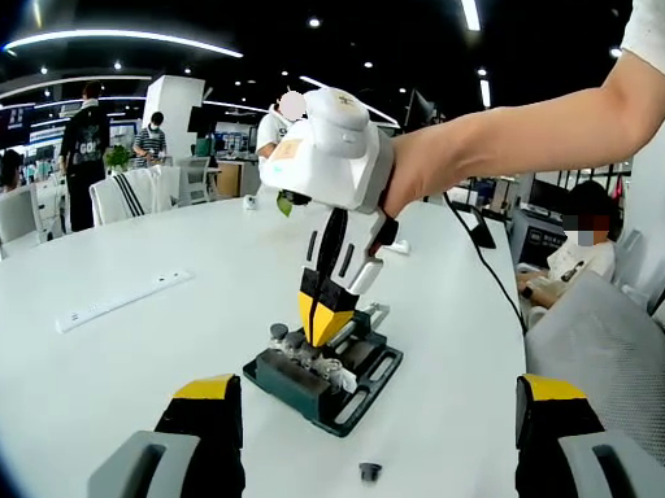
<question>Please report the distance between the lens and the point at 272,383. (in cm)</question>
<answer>23.5 centimeters</answer>
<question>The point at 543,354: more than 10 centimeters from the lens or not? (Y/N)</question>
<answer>Y</answer>
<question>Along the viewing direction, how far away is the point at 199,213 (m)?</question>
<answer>0.881 meters</answer>
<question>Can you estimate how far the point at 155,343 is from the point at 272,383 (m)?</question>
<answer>0.186 meters</answer>
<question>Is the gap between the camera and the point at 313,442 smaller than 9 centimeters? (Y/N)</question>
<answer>N</answer>
